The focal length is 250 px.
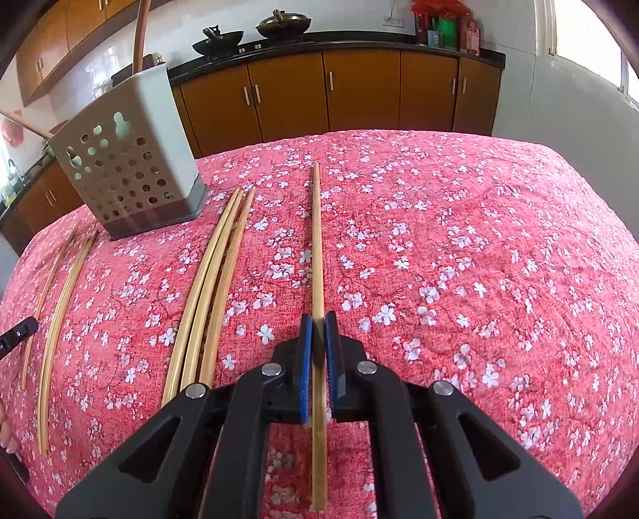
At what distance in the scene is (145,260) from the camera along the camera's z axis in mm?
174

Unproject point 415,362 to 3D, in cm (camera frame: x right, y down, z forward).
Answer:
(4.8, 5.1, 10.9)

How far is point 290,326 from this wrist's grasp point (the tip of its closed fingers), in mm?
17

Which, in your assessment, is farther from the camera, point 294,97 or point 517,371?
point 294,97

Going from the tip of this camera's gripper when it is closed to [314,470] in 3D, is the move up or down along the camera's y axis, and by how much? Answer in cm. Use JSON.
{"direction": "down", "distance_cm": 5.8}

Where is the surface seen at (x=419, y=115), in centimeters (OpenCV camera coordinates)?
(59.6, -85.1, 119.0)

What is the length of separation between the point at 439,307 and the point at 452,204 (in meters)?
0.11

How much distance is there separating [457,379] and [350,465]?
2.58 inches

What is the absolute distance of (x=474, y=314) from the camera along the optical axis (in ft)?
0.40

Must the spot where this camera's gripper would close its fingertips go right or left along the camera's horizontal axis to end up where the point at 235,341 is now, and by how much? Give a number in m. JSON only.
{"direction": "left", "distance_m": 0.048}

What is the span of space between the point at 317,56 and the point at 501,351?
1.33 metres

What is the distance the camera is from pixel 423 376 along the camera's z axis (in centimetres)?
10.3

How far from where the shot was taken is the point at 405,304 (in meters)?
0.13

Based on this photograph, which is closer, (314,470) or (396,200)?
(314,470)

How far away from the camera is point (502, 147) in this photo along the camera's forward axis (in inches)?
10.97

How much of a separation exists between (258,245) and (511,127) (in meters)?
1.76

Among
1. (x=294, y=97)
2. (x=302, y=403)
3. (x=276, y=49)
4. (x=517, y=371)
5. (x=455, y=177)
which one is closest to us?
(x=302, y=403)

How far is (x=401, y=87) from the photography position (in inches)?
41.59

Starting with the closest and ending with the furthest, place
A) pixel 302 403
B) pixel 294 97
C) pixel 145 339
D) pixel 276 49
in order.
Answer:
pixel 302 403 < pixel 145 339 < pixel 276 49 < pixel 294 97

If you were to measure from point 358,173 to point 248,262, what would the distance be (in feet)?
0.45

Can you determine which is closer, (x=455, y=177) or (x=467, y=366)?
(x=467, y=366)

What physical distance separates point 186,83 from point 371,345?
4.659 ft

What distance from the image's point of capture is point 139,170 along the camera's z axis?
0.16 metres

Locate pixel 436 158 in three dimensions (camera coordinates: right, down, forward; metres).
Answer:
(0.135, -0.116, 0.244)

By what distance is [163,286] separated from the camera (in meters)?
0.15

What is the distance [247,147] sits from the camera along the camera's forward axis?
0.961 ft

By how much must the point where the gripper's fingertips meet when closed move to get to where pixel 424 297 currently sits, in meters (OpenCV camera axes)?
(0.060, -0.015, 0.004)
